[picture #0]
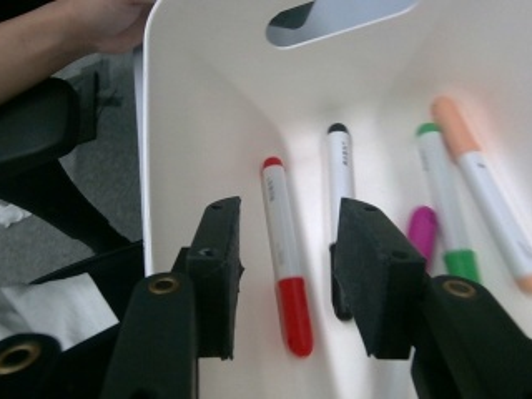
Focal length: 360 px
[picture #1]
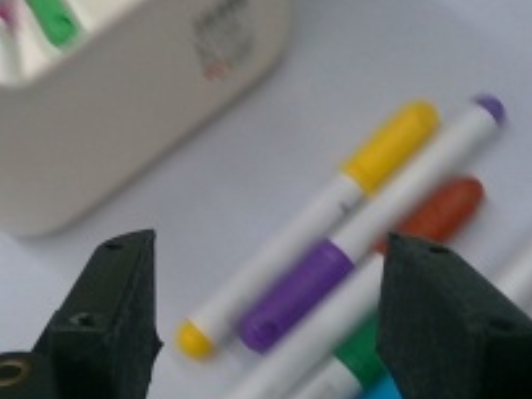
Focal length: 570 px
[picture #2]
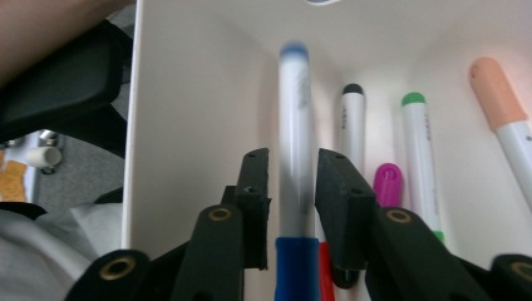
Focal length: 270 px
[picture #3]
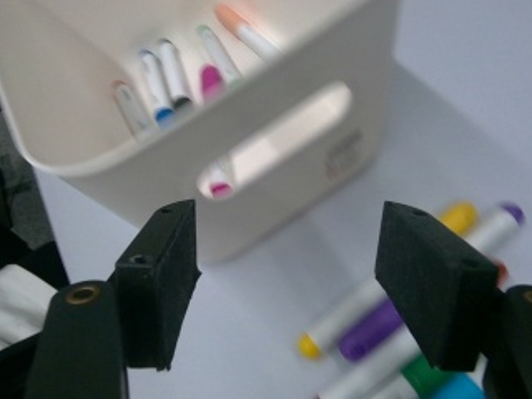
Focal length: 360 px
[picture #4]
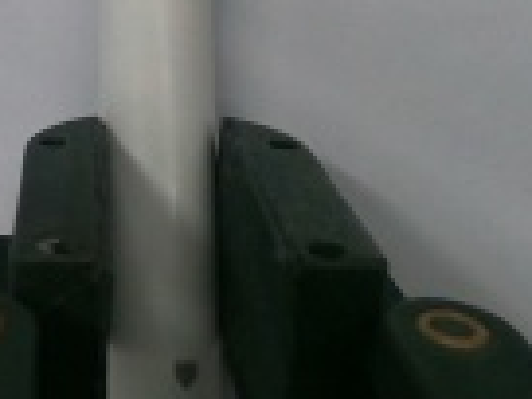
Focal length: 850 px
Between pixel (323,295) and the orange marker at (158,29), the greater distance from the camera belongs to the orange marker at (158,29).
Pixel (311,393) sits 76 millimeters from the camera.
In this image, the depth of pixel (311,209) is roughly 79 millimeters.
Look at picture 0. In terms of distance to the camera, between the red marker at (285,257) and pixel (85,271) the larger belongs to pixel (85,271).
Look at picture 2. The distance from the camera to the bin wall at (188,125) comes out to 79 millimeters.
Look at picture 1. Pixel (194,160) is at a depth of 251 millimeters.
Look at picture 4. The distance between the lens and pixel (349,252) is 74 millimeters.
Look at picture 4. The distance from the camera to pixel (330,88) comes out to 121 millimeters.
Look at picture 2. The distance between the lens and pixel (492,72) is 167 millimeters.
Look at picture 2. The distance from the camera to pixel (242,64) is 142 millimeters.
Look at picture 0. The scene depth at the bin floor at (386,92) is 249 millimeters.
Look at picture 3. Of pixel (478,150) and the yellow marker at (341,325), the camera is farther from pixel (478,150).
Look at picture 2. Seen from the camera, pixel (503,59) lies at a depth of 167 millimeters.
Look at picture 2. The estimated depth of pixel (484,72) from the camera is 169 millimeters.
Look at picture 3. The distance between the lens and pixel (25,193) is 1261 millimeters.
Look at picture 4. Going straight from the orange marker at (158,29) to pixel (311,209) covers 28 millimeters.
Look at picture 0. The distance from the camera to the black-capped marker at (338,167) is 248 millimeters.
